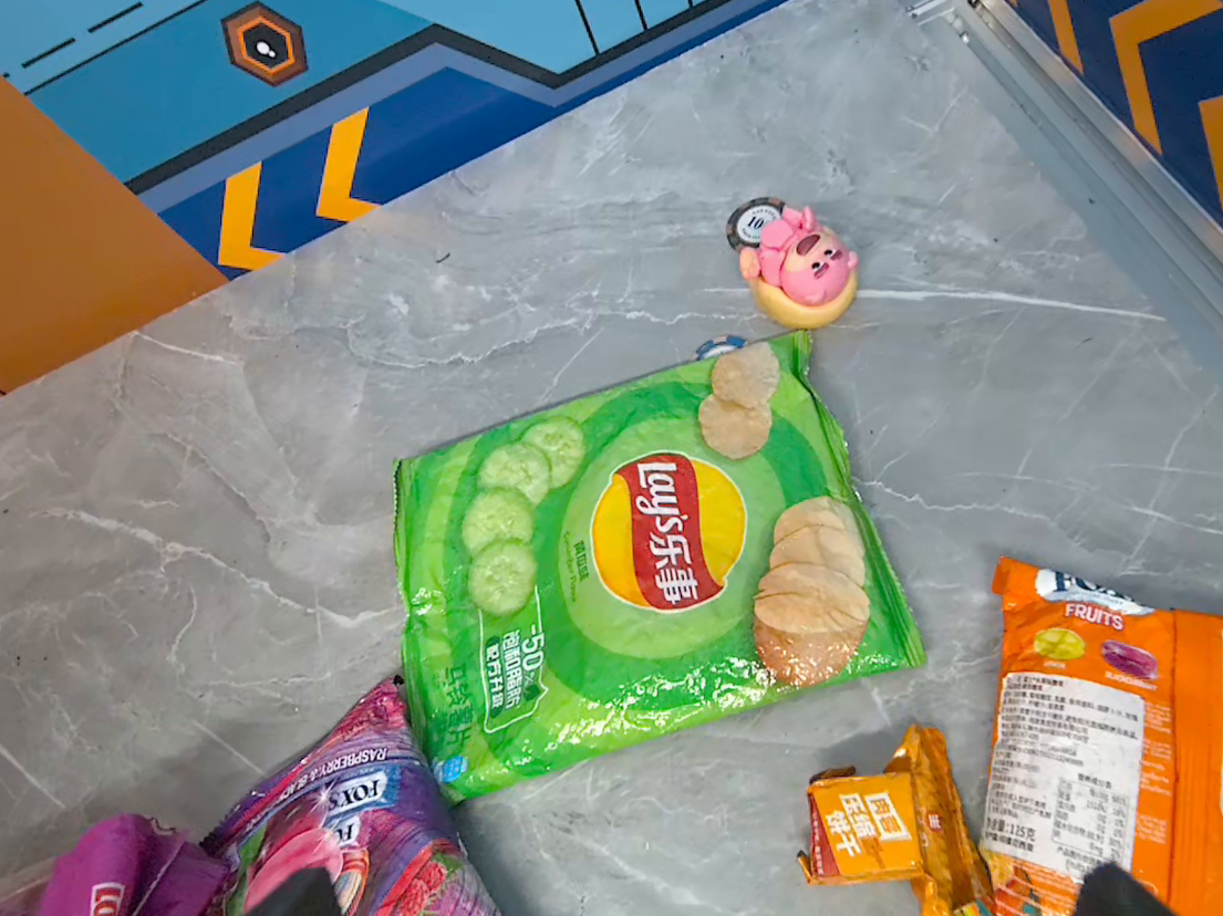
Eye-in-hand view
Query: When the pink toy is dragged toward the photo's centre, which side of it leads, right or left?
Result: left
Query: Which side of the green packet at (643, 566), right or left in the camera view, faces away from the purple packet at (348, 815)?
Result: right
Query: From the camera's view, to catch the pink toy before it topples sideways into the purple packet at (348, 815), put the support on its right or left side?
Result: left
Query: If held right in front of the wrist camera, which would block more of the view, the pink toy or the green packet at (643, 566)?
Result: the green packet
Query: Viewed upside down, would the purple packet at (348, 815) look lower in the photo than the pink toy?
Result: no
